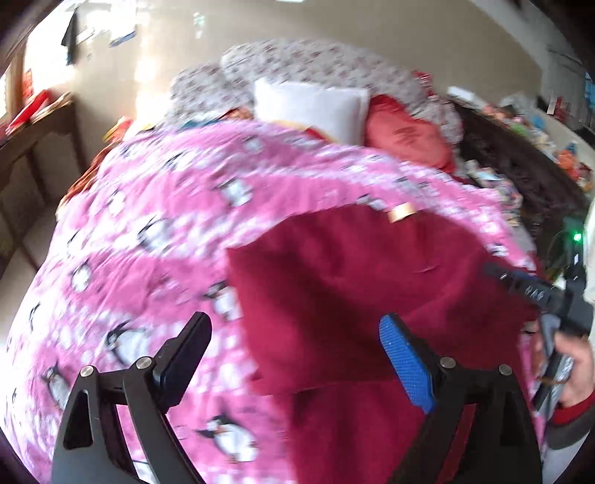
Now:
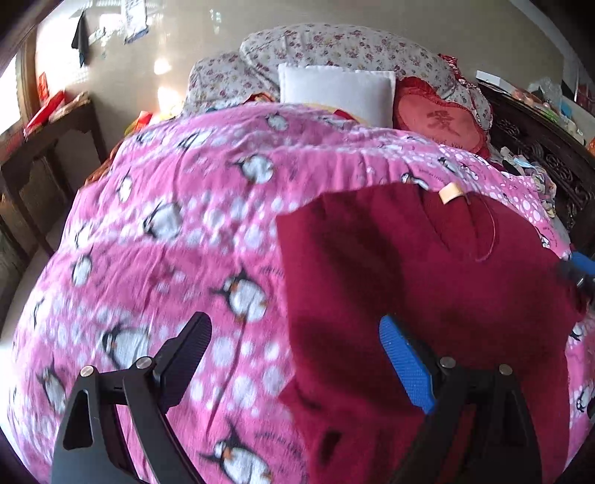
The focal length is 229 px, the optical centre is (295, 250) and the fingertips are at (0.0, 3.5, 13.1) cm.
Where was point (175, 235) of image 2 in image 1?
[167, 247]
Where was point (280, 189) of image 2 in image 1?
[255, 210]
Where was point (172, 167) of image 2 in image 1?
[161, 187]
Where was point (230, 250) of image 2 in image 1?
[214, 261]
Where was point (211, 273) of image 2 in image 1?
[199, 280]
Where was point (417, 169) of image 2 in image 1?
[376, 190]
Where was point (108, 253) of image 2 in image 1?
[106, 262]
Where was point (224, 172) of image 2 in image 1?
[207, 194]
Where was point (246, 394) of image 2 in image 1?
[232, 377]
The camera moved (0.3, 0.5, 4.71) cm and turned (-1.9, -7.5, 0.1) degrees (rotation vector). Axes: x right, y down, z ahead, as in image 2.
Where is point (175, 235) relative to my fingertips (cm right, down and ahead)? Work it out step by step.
Same point in image 1: (167, 247)
Lens distortion: too large to triangulate
Depth ≈ 21.1 cm
Right of the camera ≈ -12.3 cm
Down from the camera ≈ -1.5 cm
From the fingertips = (right, down, depth) - fingertips = (-12.3, -1.5, 21.1) - (0.0, 3.5, 13.1) = (-12.3, -5.0, 8.0) cm
If I closed now, would that point be between the fingertips? no
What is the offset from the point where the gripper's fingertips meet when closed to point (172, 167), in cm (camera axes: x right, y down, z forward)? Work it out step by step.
Same point in image 1: (161, 187)
Lens distortion: too large to triangulate
Depth ≈ 22.6 cm
Right of the camera ≈ -14.3 cm
Down from the camera ≈ -9.6 cm
From the fingertips = (right, down, depth) - fingertips = (-14.3, -9.6, 22.6) - (0.0, 3.5, 13.1) = (-14.3, -13.1, 9.5) cm
If I closed now, would that point be between the fingertips? no
